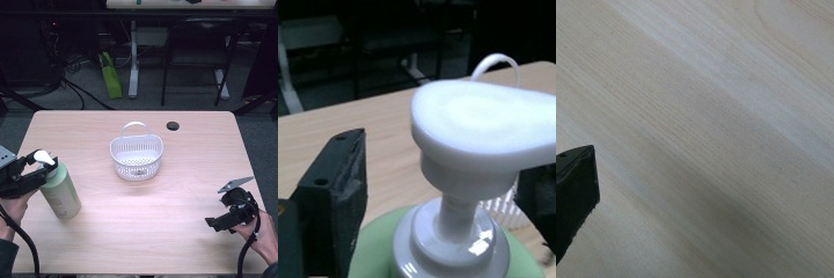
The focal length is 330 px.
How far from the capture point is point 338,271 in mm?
76

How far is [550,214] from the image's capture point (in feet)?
0.258

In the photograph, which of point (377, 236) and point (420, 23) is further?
point (420, 23)

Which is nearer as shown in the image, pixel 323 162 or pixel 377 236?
pixel 323 162

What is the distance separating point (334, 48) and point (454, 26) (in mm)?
986

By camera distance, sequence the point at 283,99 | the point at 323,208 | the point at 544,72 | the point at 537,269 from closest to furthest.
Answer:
the point at 323,208 < the point at 537,269 < the point at 544,72 < the point at 283,99

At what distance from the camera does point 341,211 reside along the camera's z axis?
0.073 metres

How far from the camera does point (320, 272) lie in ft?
0.251

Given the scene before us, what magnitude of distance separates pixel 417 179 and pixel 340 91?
1491mm

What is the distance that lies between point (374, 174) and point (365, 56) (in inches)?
38.85

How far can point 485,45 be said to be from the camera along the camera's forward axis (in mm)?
1584

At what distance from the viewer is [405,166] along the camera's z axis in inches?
17.12

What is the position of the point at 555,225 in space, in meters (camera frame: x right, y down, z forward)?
(0.034, 0.021, 0.079)

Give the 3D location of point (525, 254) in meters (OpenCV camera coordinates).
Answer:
(0.043, 0.046, 0.128)

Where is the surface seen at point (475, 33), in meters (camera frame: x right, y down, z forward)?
(0.283, -0.504, 1.548)

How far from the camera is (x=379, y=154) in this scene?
45.2cm

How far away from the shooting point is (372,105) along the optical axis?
55.5cm

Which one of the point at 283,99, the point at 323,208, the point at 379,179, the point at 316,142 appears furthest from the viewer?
the point at 283,99

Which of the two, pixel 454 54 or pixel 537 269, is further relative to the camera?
pixel 454 54

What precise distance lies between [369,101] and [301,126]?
0.127m

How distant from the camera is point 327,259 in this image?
0.075 metres

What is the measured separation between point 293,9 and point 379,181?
177.9 centimetres

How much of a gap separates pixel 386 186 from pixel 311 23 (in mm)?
1445
